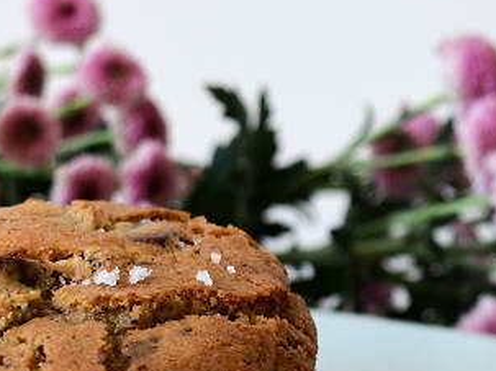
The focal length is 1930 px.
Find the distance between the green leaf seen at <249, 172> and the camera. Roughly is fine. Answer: 46 cm
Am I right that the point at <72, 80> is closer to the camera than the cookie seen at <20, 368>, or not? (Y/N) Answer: N
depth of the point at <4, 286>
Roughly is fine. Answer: 32 cm
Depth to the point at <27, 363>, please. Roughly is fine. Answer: 30 cm
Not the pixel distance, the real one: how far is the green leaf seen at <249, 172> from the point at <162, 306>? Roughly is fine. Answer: 14 cm
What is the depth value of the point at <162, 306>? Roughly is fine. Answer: 32 cm
